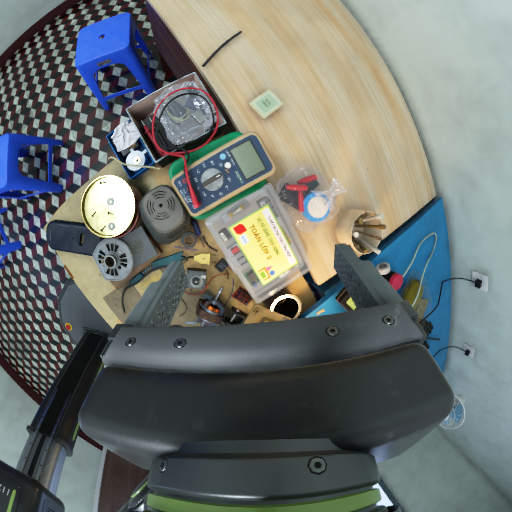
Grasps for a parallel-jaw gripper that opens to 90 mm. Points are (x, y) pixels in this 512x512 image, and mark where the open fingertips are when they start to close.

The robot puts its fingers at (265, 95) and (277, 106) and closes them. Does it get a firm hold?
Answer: No

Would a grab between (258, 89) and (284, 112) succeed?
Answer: Yes

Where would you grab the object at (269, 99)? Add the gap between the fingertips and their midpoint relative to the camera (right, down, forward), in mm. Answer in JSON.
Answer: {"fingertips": [[255, 92], [277, 115]], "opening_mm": 76, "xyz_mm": [25, -355, 451]}

